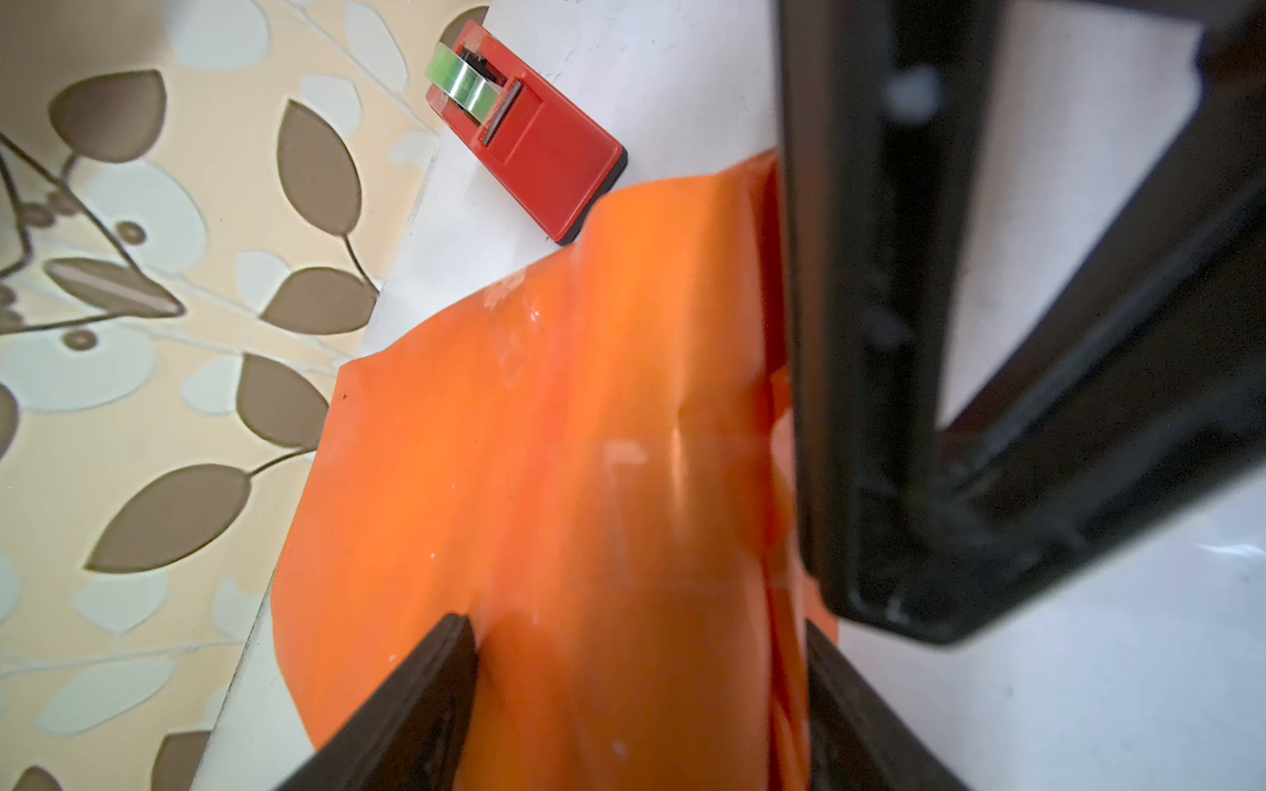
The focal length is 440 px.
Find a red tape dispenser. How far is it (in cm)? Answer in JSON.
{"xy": [542, 146], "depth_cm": 22.3}
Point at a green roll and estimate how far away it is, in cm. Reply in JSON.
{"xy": [450, 72], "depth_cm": 25.3}
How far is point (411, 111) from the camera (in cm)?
50.4
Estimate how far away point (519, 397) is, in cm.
10.9
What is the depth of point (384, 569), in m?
0.129
